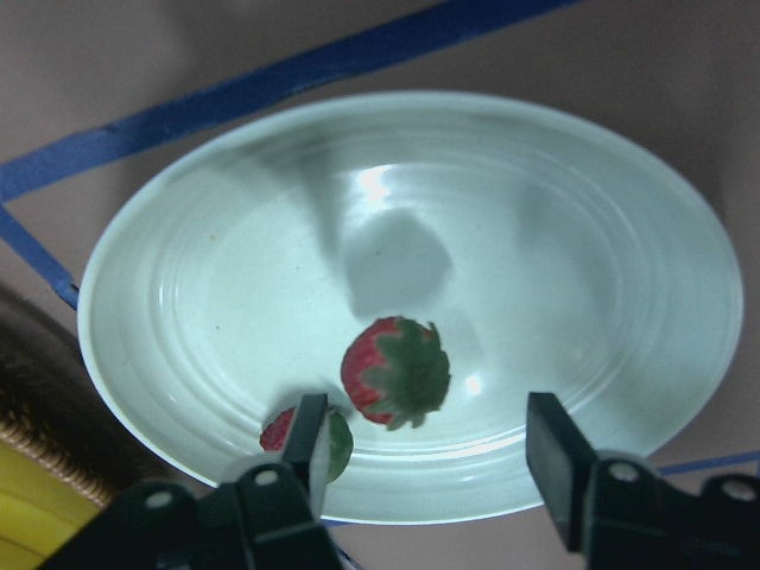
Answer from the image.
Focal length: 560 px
Query: Could you tell me how far to the left or right the plate seen at (571, 270) is from the fingers?
Result: Right: 4.3 centimeters.
Query: How far away along the pointing direction is the plate seen at (571, 270) from the gripper fingertips?
Result: Around 1.8 centimeters.
Query: In the wrist image, what vertical offset does the plate seen at (571, 270) have from the end effector's pointing axis?
Result: Up: 4.0 centimeters.
